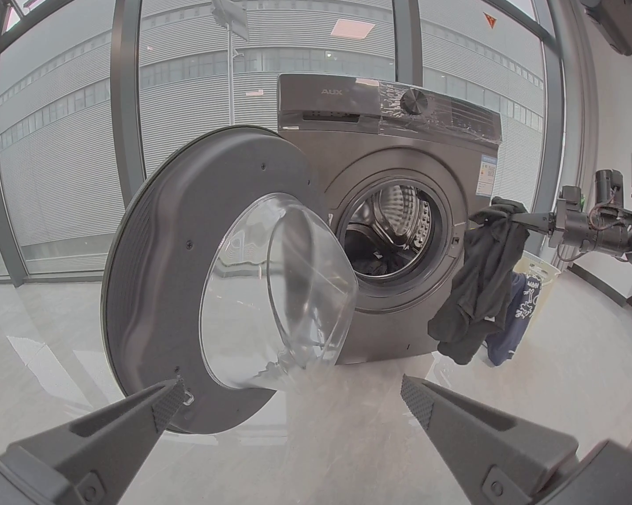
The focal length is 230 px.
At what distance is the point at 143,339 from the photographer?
0.144 metres

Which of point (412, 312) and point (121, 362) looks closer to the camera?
point (121, 362)

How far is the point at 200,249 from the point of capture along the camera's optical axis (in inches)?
7.34

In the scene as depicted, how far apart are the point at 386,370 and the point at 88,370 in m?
1.116

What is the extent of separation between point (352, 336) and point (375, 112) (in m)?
0.606

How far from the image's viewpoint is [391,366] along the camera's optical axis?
747 millimetres

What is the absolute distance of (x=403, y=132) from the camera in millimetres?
468

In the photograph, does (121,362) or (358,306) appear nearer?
(121,362)

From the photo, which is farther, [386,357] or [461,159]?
[386,357]

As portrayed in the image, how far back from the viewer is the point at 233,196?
213 mm

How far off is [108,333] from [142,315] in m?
0.032

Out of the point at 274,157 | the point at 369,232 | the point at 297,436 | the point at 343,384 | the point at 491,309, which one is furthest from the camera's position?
the point at 369,232

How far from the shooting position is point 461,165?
517mm

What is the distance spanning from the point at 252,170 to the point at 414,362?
0.844 metres

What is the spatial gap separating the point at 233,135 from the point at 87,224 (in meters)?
1.584

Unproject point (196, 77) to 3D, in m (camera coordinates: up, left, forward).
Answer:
(0.931, 0.590, 0.923)

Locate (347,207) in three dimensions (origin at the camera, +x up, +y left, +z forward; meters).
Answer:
(0.104, -0.074, 0.530)

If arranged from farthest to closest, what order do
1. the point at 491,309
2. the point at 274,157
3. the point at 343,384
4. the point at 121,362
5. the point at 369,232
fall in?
1. the point at 369,232
2. the point at 343,384
3. the point at 491,309
4. the point at 274,157
5. the point at 121,362

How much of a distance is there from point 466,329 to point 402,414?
37.8 centimetres

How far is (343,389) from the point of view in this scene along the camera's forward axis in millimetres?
654

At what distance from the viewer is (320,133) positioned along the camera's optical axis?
1.483 ft

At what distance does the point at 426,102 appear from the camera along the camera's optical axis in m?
0.436

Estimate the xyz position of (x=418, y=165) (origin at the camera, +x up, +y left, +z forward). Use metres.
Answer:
(0.210, -0.248, 0.515)
